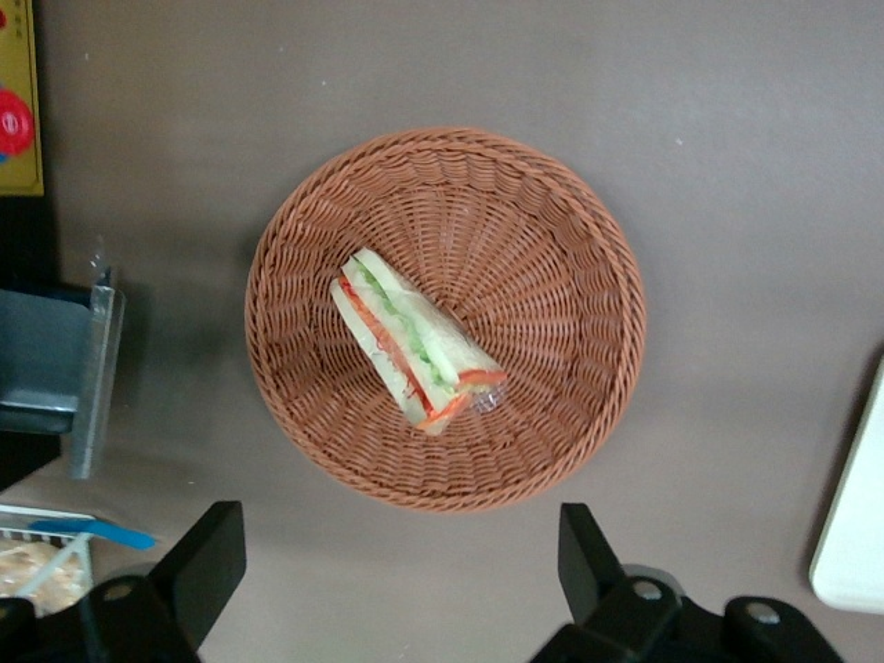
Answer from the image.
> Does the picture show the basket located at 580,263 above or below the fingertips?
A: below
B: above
B
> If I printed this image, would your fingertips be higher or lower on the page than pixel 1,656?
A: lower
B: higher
B
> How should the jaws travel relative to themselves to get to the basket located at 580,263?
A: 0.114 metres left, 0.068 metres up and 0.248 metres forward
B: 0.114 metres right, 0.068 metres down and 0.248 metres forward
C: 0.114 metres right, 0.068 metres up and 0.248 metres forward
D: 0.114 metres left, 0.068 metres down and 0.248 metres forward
C
